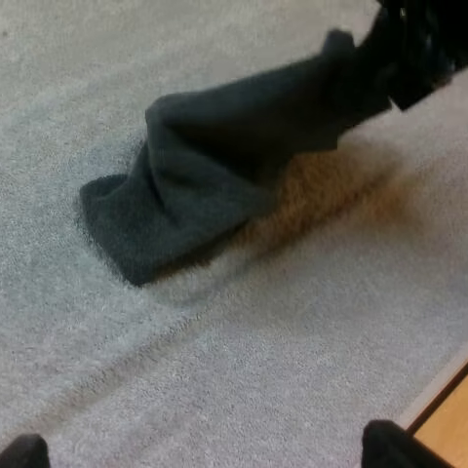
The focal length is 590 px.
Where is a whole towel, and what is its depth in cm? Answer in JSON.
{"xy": [212, 153], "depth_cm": 41.5}
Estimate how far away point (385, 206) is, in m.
0.490
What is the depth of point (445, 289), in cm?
45.1
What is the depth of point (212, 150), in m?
0.412
